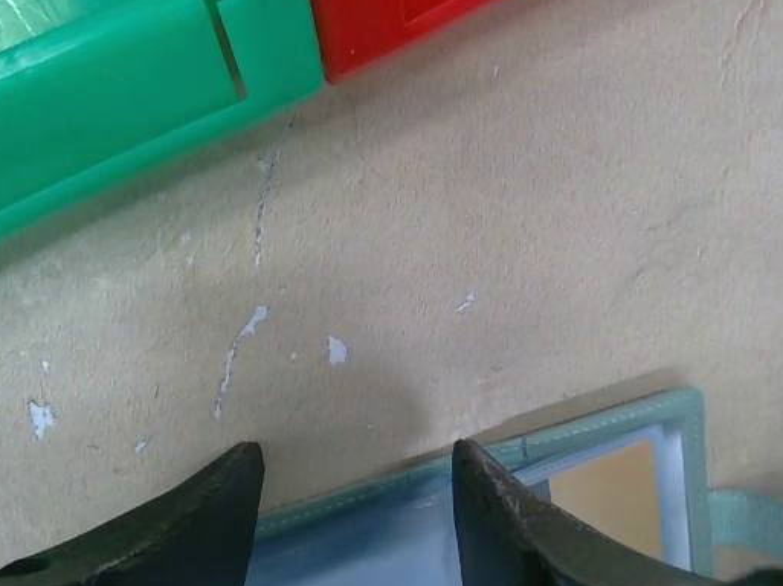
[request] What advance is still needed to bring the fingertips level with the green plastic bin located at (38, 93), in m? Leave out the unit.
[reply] 0.006
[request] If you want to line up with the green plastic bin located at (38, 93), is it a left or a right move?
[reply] left
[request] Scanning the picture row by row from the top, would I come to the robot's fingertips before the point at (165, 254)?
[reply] no
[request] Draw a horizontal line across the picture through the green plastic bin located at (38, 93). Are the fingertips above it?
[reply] no
